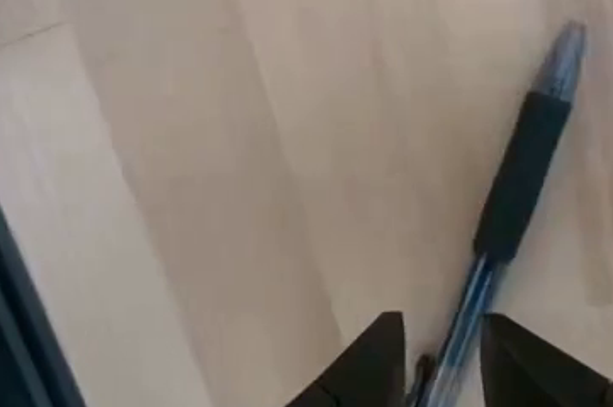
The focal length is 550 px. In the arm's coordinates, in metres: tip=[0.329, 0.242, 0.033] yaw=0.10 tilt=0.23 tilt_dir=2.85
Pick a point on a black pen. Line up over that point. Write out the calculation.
Black pen: at (510, 202)
Going straight down, the gripper lands at: (458, 270)
Gap right in the picture ~ 0.012 m
Gap up in the picture ~ 0.020 m
Picture right, in the arm's axes = (cos(yaw), sin(yaw)) = (cos(0.10), sin(0.10)) = (0.995, 0.100)
Picture up, in the arm's axes = (-sin(yaw), cos(yaw)) = (-0.100, 0.995)
Move = gap right * picture right + gap up * picture up = 0.012 * (0.995, 0.100) + 0.020 * (-0.100, 0.995) = (0.010, 0.021) m
Target = tip + move = (0.329, 0.242) + (0.010, 0.021) = (0.339, 0.263) m
Length of the move = sqrt(0.010**2 + 0.021**2) = 0.023 m
Lined up to begin with (within 0.02 m)? 0.023 >= 0.02, so no
